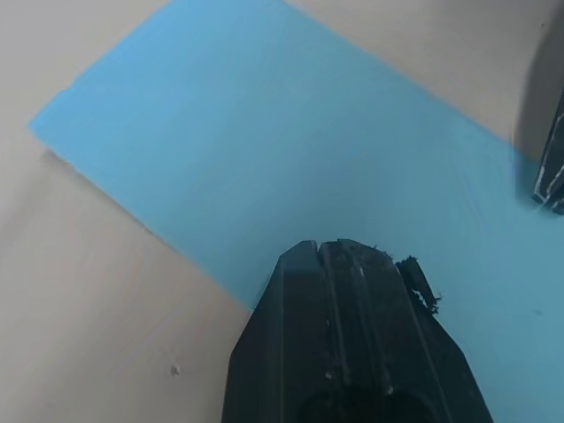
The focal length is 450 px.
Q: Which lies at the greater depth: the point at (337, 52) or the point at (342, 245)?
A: The point at (337, 52)
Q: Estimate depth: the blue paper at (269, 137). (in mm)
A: 112 mm
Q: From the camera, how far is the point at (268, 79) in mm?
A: 120 mm
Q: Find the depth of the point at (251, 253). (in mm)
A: 100 mm
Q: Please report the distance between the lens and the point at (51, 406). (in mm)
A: 96 mm
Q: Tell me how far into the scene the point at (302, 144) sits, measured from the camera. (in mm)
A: 111 mm
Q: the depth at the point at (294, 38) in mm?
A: 127 mm
